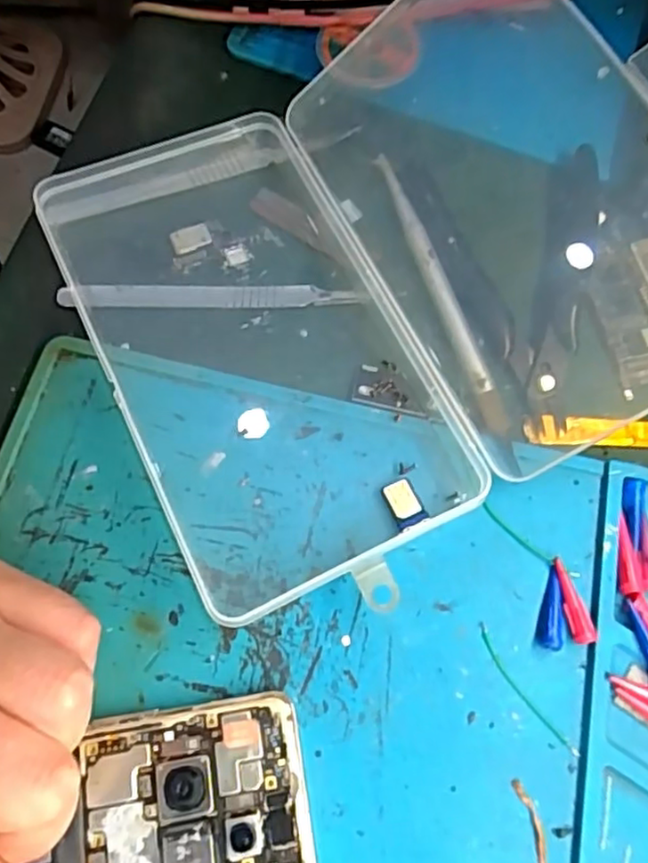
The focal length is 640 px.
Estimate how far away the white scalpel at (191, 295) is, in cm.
24.3
